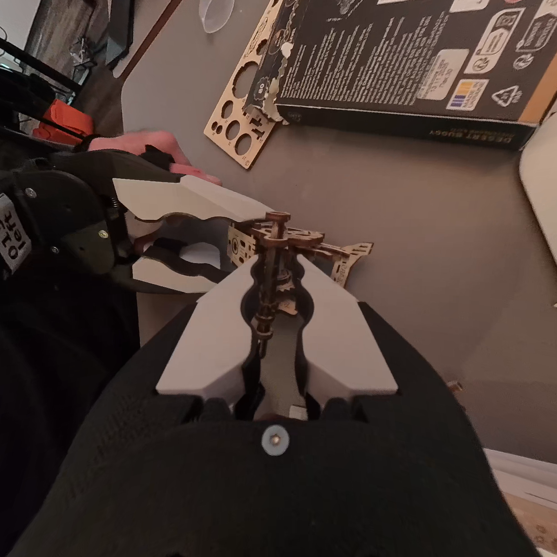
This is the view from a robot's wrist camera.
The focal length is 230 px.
Q: Please verify whether the lens is less than 30 cm from the spot at pixel (118, 162).
A: Yes
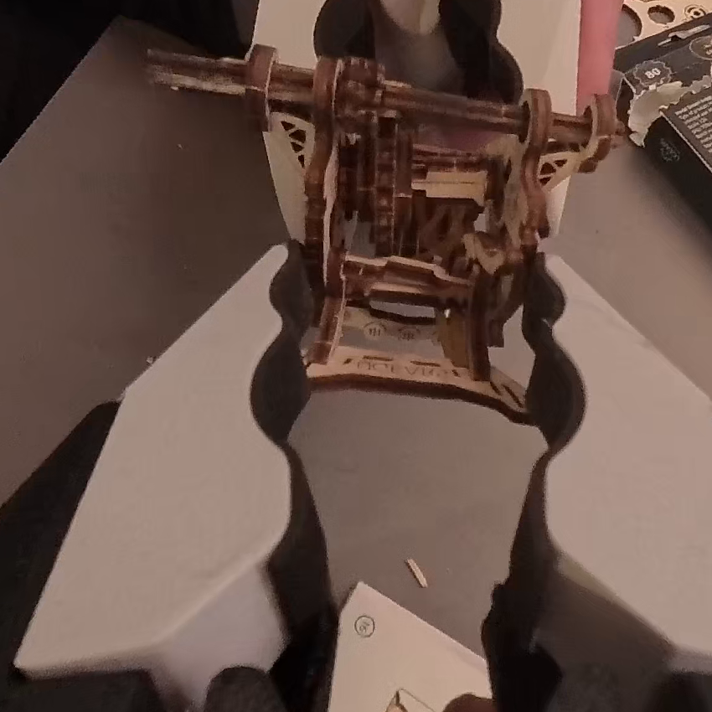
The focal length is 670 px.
Q: Please verify whether the lens is less than 6.6 cm from the spot at pixel (85, 486).
A: No
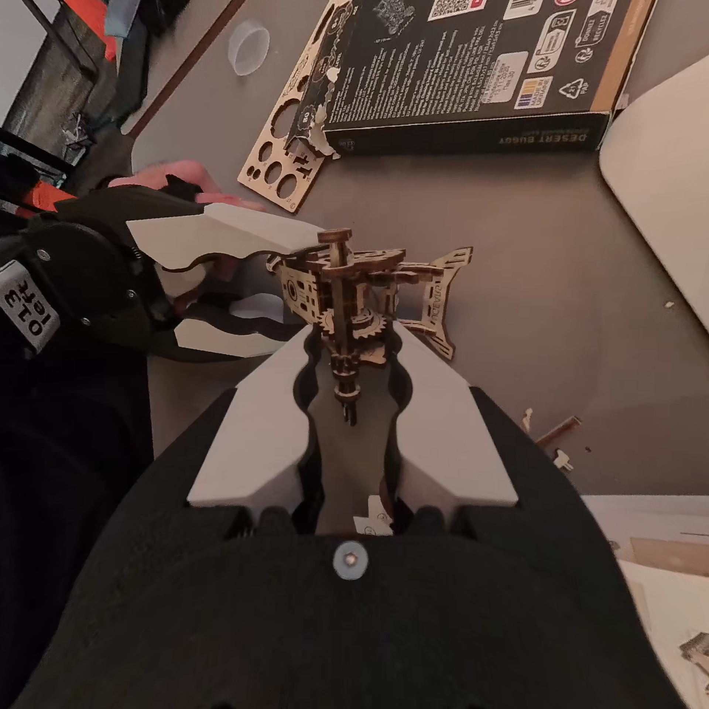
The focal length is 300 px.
Q: Please verify whether the lens is less than 7.3 cm from the spot at pixel (376, 259).
A: No
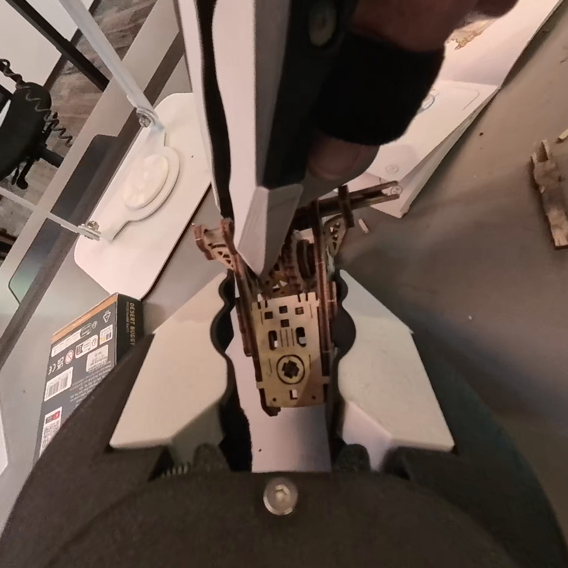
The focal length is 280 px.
Q: Please verify whether the lens is less than 10 cm from the spot at pixel (255, 137).
A: Yes
